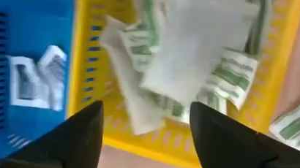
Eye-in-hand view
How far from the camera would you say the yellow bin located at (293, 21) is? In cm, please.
10.5 cm

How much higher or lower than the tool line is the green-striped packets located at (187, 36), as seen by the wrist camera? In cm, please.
Up: 3.2 cm

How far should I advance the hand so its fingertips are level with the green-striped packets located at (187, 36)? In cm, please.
2.5 cm

